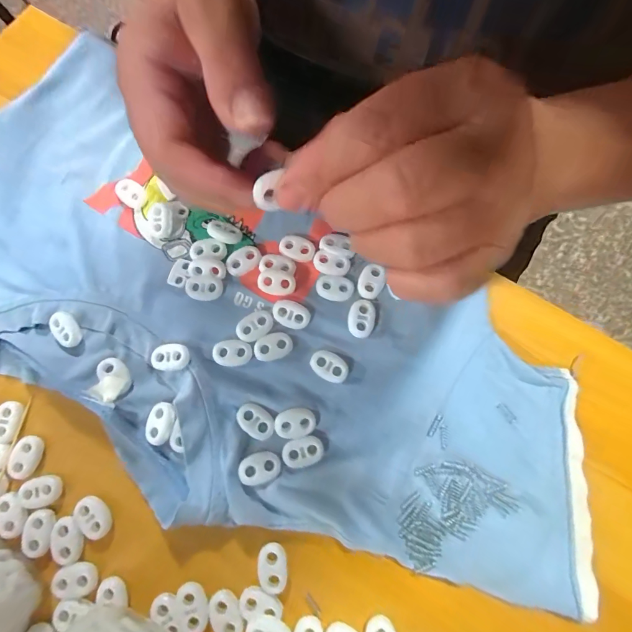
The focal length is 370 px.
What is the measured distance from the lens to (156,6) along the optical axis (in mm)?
137

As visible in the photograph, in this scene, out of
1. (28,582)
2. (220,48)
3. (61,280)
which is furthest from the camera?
(61,280)

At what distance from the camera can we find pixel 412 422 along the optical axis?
0.20 meters

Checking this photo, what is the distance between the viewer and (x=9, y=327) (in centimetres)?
20.8

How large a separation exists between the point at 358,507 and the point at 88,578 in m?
0.14

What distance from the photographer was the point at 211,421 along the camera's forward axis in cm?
20.2

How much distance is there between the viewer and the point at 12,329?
0.683 feet

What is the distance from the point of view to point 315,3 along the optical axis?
19.4 centimetres

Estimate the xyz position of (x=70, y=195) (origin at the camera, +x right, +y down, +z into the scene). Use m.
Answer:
(-0.163, -0.080, 0.233)

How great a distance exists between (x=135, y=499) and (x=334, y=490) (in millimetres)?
110

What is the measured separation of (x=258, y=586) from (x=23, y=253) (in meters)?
0.24

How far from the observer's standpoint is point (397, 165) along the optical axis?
0.342ft

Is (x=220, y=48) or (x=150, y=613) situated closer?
(x=220, y=48)

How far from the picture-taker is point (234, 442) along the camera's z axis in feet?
0.65

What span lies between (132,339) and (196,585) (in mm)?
134

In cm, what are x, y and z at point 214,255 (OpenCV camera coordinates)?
(-6.2, -3.8, 22.1)

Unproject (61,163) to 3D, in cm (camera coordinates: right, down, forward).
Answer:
(-17.2, -10.3, 23.6)

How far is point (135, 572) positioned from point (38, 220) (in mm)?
213

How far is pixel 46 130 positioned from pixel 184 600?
29.8 cm

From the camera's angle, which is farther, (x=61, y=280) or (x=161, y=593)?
(x=61, y=280)

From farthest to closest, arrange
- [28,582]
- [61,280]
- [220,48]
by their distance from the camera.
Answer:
[61,280] > [28,582] > [220,48]

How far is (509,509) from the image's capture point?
0.20 metres
